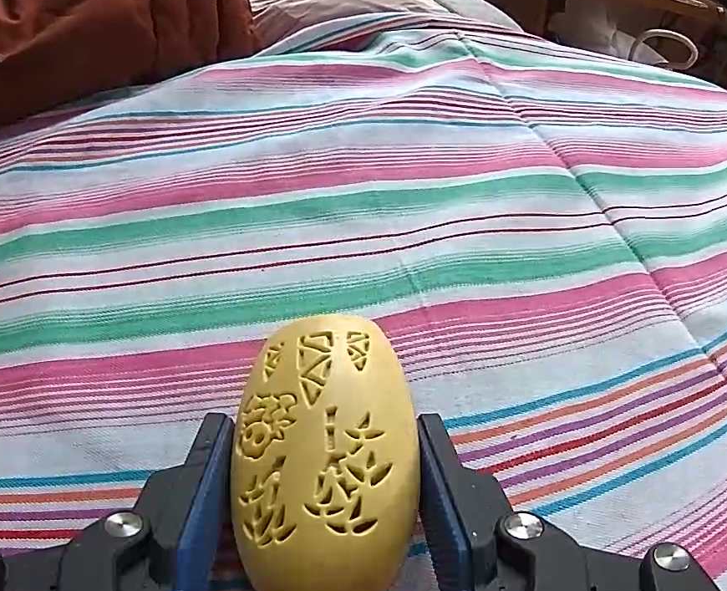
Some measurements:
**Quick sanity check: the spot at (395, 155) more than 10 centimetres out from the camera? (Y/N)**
Y

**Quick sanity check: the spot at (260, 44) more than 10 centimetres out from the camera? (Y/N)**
Y

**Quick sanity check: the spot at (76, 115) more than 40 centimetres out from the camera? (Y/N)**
N

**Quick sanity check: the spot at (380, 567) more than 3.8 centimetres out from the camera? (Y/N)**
Y

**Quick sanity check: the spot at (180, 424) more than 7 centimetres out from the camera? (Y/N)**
Y

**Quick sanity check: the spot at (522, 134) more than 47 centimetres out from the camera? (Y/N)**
N

